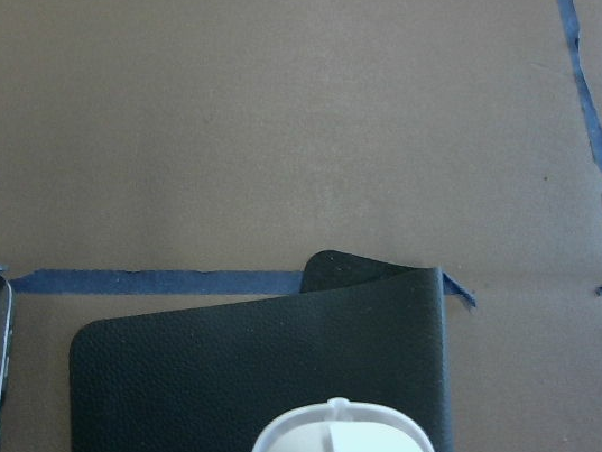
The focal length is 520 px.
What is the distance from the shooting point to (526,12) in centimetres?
28.7

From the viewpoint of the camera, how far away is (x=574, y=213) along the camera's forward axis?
0.803ft

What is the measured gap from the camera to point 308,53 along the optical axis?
0.847ft

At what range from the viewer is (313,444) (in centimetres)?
14.4

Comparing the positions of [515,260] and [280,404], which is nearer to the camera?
[280,404]

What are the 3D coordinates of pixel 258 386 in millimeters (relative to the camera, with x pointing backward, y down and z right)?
(-194, 60, -16)

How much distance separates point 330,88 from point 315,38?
2.9cm

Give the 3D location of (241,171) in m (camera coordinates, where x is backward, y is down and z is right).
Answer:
(-0.230, -0.024, -0.026)

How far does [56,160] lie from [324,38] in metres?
0.139

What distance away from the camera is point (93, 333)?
19.6cm

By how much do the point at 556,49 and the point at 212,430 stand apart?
256mm

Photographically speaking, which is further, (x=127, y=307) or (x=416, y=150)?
(x=416, y=150)

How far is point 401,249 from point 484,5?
15.3 centimetres

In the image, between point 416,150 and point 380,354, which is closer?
point 380,354

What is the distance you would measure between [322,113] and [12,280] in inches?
5.85

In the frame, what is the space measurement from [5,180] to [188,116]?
0.080 meters

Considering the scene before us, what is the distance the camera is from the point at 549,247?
0.237m

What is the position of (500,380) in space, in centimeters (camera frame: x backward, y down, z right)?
(-21.1, 6.3, 8.2)

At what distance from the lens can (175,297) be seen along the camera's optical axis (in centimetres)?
20.6

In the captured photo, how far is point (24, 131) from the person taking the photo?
0.734ft

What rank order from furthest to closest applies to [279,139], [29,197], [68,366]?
[279,139]
[29,197]
[68,366]

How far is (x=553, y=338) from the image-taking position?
22.1 centimetres

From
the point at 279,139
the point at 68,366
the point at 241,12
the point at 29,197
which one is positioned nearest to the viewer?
the point at 68,366
